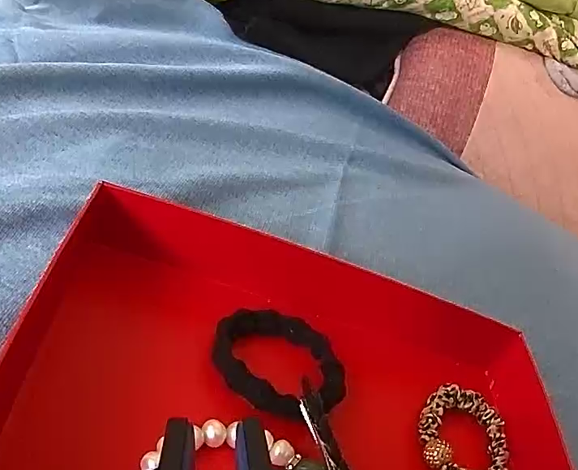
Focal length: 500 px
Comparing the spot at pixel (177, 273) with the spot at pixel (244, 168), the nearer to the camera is the spot at pixel (177, 273).
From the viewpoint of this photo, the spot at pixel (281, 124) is 16.6 inches away.
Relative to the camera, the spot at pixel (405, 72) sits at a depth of 24.7 inches.
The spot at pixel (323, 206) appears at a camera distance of 13.7 inches.
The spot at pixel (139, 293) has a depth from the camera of 8.1 inches.
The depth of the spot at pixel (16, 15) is 16.6 inches.
